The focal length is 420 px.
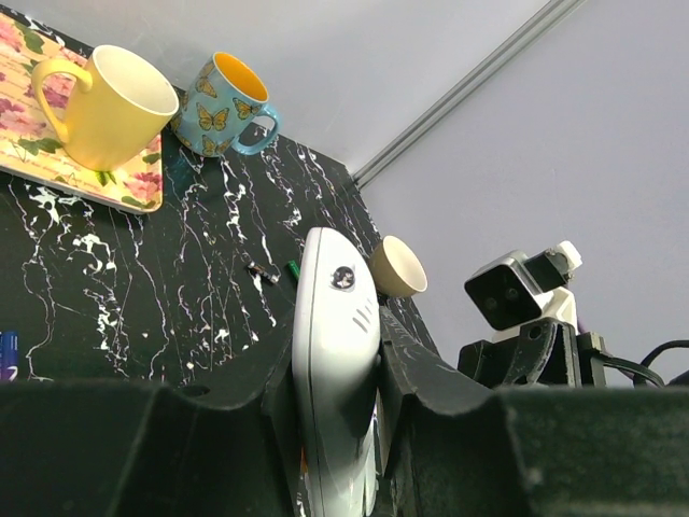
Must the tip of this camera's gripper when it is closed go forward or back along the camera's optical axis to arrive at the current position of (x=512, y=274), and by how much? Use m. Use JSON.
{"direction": "forward", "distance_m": 0.111}

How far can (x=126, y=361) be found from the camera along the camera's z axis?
1.135ft

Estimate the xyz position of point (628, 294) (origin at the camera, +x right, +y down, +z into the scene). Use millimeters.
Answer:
(453, 52, 667)

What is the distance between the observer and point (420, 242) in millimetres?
902

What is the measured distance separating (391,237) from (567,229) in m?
0.310

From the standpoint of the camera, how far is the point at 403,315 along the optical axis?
2.470 ft

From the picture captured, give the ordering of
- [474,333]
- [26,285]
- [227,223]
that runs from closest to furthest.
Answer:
[26,285] → [227,223] → [474,333]

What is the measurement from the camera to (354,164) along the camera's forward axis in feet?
3.210

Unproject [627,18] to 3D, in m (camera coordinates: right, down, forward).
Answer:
(0.484, -0.420, 0.716)

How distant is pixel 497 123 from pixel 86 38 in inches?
27.62

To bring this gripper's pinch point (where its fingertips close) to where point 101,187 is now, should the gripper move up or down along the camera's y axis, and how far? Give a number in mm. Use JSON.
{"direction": "up", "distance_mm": 95}

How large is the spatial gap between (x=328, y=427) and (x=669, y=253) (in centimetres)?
74.9

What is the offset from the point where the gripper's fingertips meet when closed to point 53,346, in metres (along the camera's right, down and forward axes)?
(-0.218, 0.044, 0.163)

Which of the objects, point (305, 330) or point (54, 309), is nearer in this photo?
point (305, 330)

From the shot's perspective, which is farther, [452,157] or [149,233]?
[452,157]

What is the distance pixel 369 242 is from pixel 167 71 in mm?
446

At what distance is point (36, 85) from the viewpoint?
347 mm

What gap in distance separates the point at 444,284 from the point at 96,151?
65.2 cm

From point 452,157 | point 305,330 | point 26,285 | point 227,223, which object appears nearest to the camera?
point 305,330

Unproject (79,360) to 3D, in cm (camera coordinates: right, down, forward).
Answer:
(-20.5, 7.5, 31.9)

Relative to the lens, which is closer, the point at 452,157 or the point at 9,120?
the point at 9,120

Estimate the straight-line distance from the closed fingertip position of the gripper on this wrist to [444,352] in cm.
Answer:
69.6

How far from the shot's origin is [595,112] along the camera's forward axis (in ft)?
2.384

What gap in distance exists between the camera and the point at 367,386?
93mm

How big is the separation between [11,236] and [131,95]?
0.576 feet

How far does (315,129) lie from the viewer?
833 mm

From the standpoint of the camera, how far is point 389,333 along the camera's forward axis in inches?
4.60
